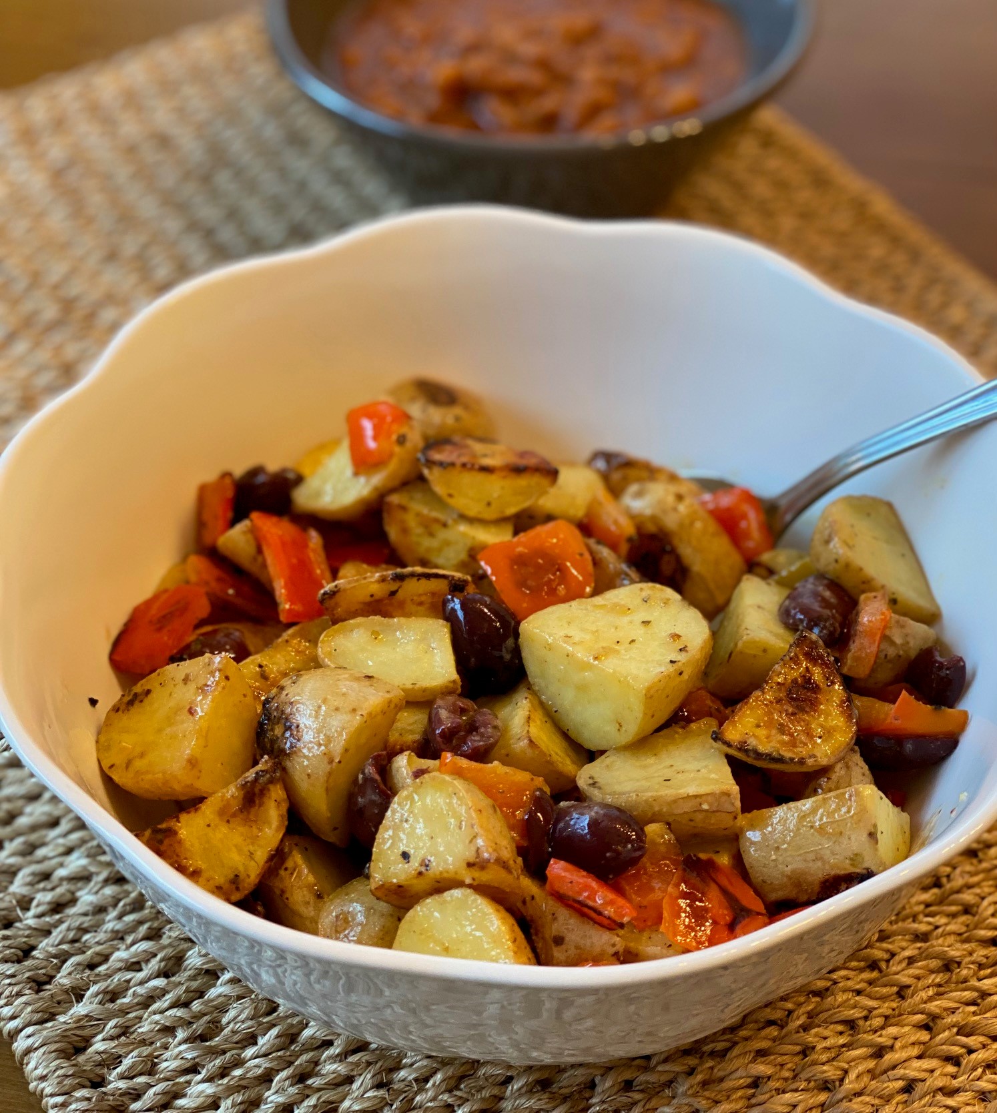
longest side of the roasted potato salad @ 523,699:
18 centimeters.
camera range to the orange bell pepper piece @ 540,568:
40 centimeters.
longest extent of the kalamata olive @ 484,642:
2 centimeters.
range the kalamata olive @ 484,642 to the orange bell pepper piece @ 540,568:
3 centimeters.
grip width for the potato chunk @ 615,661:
3 centimeters.
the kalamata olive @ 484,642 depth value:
37 centimeters.
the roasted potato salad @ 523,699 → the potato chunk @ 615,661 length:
2 centimeters.
